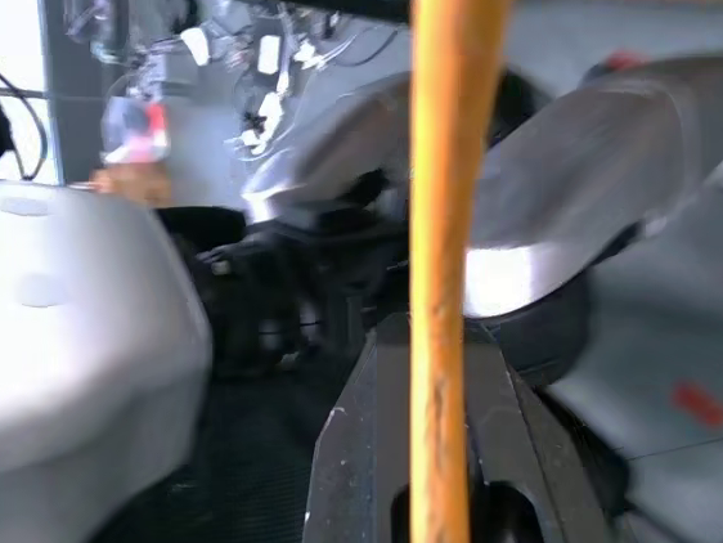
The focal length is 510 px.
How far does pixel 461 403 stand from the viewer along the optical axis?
6.4 cm

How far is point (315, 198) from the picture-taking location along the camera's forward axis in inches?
16.18

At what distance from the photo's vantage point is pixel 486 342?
77 mm

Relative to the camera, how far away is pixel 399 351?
7.4 cm

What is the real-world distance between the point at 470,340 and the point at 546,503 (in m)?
0.03

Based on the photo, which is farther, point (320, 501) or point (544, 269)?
point (544, 269)

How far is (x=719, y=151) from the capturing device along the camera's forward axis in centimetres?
31.2

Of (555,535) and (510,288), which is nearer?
(555,535)

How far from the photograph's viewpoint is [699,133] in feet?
0.98

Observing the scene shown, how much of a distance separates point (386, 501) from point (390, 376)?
1.8 centimetres

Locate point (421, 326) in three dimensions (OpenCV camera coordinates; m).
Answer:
(0.008, 0.007, 0.067)

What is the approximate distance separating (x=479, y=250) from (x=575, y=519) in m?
0.20

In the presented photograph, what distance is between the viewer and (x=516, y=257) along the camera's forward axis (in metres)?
0.25

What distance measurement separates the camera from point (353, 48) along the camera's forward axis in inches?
47.75

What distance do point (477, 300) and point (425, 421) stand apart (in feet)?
0.65

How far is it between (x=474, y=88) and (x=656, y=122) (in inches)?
11.18

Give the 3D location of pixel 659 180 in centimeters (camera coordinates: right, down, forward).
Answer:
(17.1, -5.2, 28.7)

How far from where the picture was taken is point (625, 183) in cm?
27.3

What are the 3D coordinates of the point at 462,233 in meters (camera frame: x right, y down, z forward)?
(0.012, -0.005, 0.062)

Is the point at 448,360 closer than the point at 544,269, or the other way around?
the point at 448,360

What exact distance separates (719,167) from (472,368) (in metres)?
0.34
